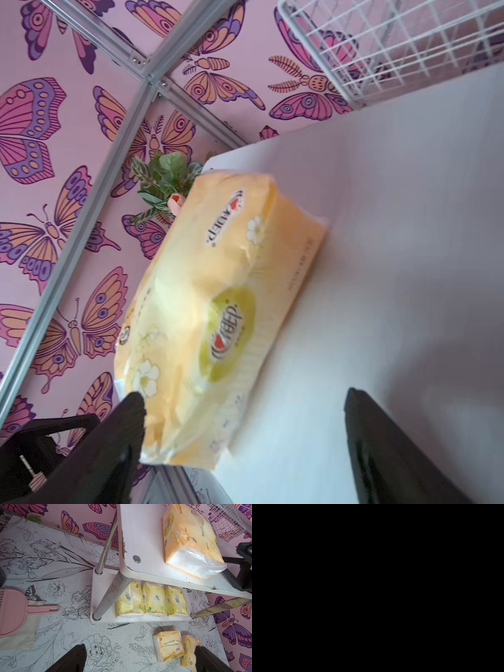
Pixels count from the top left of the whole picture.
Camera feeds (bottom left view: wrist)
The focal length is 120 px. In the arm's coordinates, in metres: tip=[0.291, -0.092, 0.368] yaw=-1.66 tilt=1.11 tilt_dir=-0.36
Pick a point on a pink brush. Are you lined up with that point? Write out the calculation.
Pink brush: pixel (6, 613)
Where the gripper would land if lowered straight down: (85, 662)
Gap right in the image ≈ -0.224 m
Gap up in the image ≈ 0.100 m
Image right, in the arm's axes = (cos(yaw), sin(yaw)) = (cos(-1.66), sin(-1.66)) = (-0.089, -0.996)
Image up, in the arm's axes = (-sin(yaw), cos(yaw)) = (0.996, -0.089)
Move = gap right · image right + gap up · image up = -0.224 · (-0.089, -0.996) + 0.100 · (0.996, -0.089) = (0.120, 0.214) m
Target = tip + move = (0.291, -0.092) + (0.120, 0.214) = (0.411, 0.122) m
Length of the move = √(0.120² + 0.214²) = 0.245 m
Lined up (within 0.02 m)? 0.245 ≥ 0.02, so no
